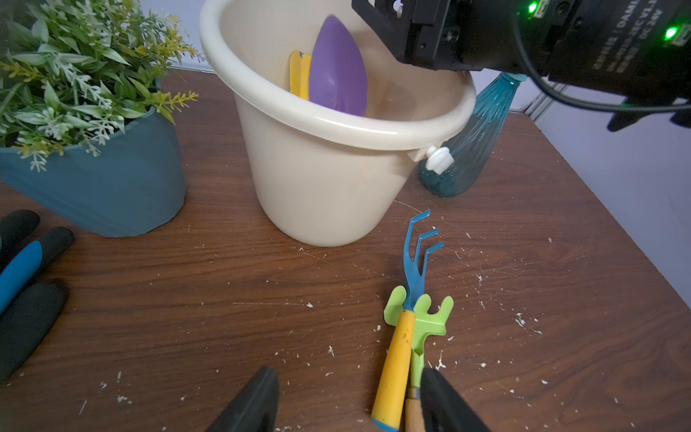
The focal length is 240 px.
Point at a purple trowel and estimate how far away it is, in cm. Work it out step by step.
Position in the image: (338, 74)
Opposite edges: (311, 61), (364, 68)
Size in pixels = √((364 − 311)² + (68 − 61)²) = 53 px
Actual size ≈ 6.0 cm
Depth = focal length × actual size / size in pixels = 240 × 6.0 / 53 = 27.2 cm
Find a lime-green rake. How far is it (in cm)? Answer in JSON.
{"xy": [430, 318], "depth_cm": 27.2}
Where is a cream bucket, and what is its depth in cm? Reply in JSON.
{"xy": [337, 127], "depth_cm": 14.2}
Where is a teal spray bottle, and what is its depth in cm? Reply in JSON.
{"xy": [470, 139], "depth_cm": 33.9}
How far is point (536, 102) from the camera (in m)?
0.665
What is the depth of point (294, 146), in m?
0.169
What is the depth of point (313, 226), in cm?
25.6
